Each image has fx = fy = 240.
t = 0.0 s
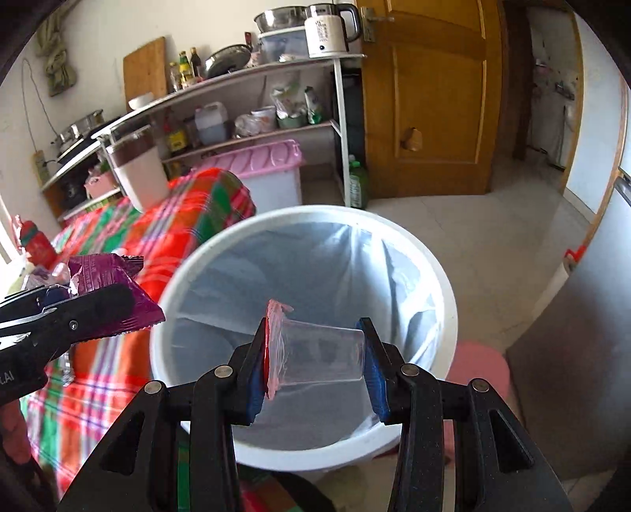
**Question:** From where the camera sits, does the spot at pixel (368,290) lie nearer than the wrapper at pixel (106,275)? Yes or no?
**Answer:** no

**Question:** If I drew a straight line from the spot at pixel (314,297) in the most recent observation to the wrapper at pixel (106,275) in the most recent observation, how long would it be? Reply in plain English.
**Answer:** ~22.9 cm

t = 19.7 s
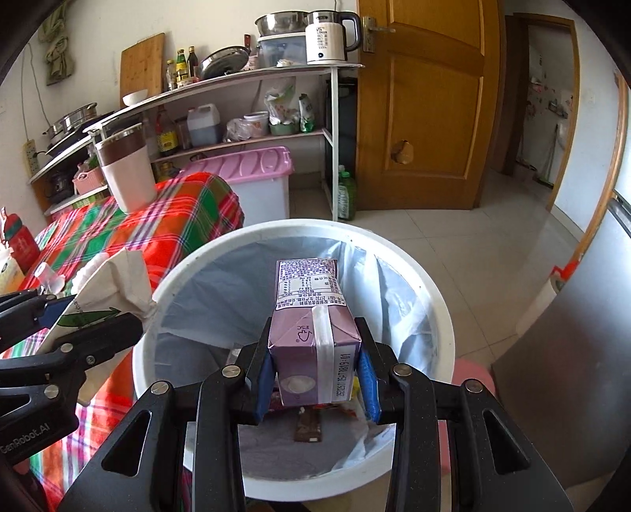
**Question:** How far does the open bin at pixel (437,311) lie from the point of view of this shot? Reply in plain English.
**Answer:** Looks like 15.9 cm.

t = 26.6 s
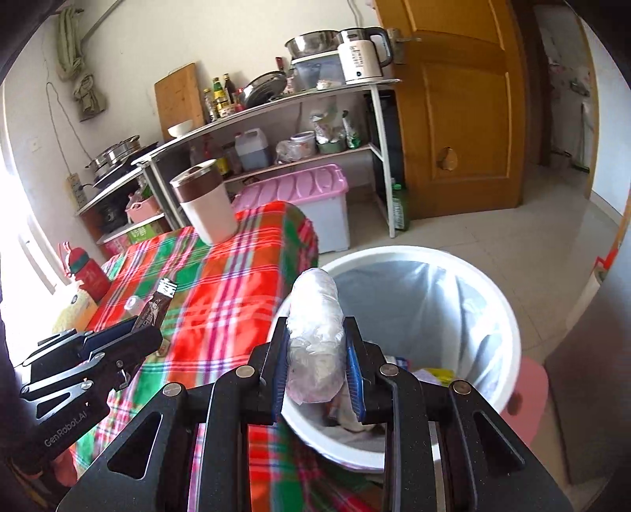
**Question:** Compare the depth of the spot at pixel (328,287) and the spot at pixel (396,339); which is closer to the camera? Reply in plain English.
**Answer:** It's the spot at pixel (328,287).

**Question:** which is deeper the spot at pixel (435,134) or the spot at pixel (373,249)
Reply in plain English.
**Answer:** The spot at pixel (435,134), by depth.

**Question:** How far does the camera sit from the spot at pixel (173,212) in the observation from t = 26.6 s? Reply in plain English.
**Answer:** Approximately 102.5 cm.

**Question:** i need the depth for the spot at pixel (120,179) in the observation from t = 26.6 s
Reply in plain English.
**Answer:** 84.6 cm, roughly.

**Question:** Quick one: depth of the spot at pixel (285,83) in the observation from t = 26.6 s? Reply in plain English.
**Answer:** Depth: 80.9 cm.

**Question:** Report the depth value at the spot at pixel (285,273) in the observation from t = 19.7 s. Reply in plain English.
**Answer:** 12.8 cm.

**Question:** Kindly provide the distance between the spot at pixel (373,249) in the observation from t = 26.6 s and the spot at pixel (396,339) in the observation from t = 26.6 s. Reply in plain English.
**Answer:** About 13.1 cm, straight-line.

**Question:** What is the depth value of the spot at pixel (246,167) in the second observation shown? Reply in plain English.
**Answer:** It's roughly 91.3 cm from the lens.

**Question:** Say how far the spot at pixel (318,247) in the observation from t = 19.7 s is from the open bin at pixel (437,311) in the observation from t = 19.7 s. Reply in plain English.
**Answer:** Somewhere around 13.6 cm.

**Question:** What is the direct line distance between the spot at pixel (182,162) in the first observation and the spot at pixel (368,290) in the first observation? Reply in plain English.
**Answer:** They're about 134.3 cm apart.

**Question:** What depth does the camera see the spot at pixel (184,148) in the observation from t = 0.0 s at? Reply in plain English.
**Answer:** It's 105.9 cm away.

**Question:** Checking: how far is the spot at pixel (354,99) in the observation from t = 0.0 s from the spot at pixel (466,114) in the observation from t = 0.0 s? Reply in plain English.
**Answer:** They're about 56.5 cm apart.

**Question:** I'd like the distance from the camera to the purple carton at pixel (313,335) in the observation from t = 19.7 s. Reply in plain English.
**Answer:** The camera is 9.1 cm from the purple carton at pixel (313,335) in the observation from t = 19.7 s.

